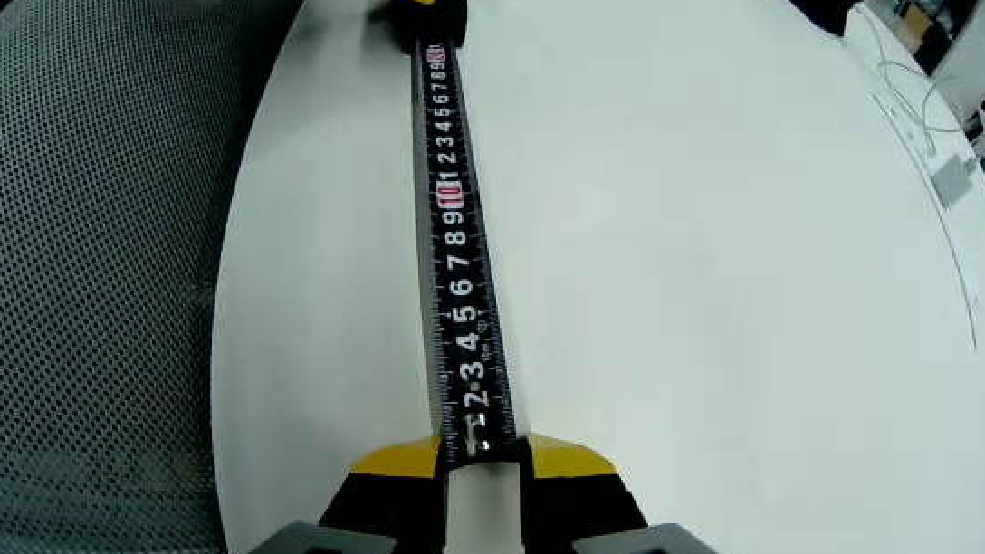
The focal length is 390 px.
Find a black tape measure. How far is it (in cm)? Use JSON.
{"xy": [464, 343], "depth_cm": 12.9}
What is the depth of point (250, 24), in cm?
21.8
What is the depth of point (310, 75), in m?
0.210
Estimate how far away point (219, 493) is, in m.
0.116
